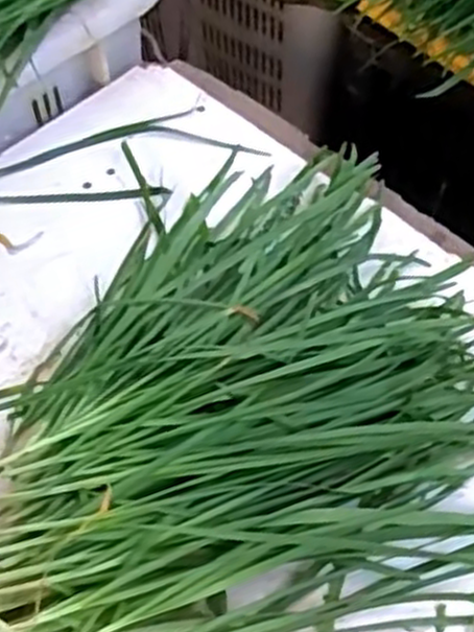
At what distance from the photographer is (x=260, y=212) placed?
62.1cm

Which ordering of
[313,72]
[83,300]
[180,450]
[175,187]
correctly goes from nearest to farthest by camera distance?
[180,450] → [83,300] → [175,187] → [313,72]

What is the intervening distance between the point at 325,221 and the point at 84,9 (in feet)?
0.803

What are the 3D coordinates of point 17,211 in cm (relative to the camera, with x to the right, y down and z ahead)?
(-16.6, -7.6, 63.3)

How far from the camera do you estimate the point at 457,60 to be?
714 millimetres

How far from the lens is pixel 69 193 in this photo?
64.7 centimetres

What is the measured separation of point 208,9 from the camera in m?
0.953

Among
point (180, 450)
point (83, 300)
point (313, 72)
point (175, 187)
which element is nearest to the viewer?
point (180, 450)

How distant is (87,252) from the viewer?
0.608 meters

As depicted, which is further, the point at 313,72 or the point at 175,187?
the point at 313,72

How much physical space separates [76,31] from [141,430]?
1.104 ft

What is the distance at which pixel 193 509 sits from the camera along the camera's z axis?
46.1cm

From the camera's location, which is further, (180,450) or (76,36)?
(76,36)

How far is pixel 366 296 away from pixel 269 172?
142 mm

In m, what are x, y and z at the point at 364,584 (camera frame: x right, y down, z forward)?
(0.076, 0.160, 0.465)

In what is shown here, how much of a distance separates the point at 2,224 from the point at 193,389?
224mm

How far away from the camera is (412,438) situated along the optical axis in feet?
1.642

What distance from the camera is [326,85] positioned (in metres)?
0.905

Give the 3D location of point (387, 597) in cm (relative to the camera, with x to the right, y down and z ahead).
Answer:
(9.0, 16.8, 46.4)

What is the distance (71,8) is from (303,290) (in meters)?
0.279

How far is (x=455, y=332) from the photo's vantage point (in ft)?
1.825

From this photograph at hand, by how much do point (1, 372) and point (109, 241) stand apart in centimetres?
12.8

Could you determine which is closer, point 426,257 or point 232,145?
point 426,257
